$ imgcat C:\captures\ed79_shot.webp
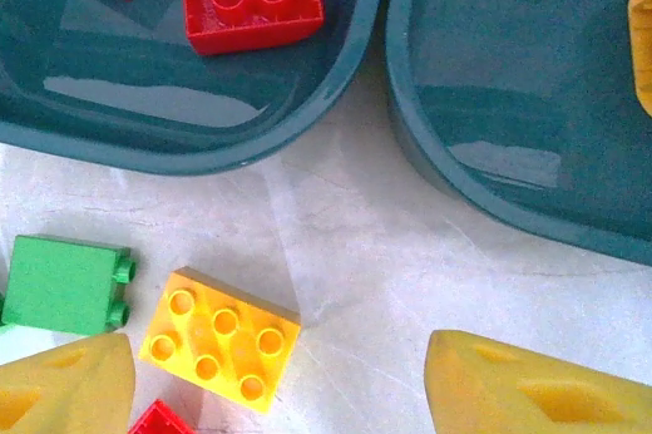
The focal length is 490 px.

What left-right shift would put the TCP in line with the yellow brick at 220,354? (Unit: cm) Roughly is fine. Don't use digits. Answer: Left by two centimetres.
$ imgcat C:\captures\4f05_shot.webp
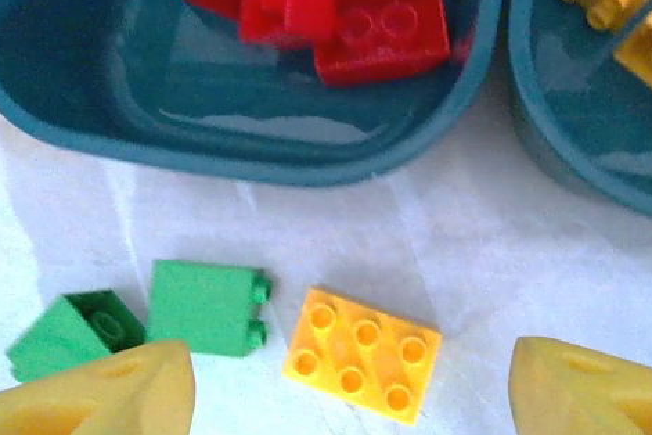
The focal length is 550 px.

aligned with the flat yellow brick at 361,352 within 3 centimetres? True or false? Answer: False.
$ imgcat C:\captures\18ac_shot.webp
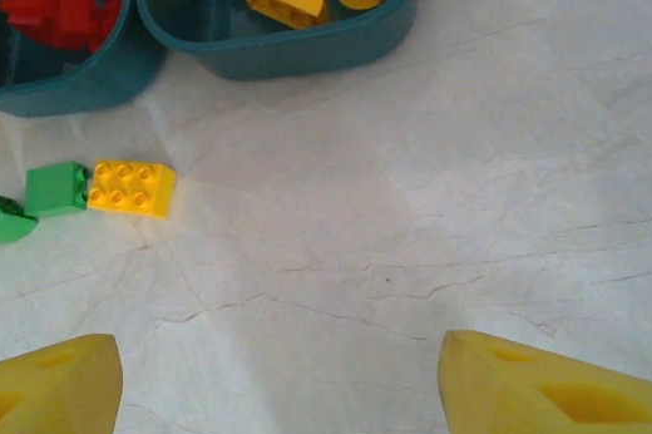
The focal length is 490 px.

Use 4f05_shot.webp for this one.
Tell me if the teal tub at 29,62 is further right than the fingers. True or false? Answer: False.
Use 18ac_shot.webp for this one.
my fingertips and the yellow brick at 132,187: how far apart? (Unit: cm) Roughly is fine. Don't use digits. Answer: Twenty-three centimetres.
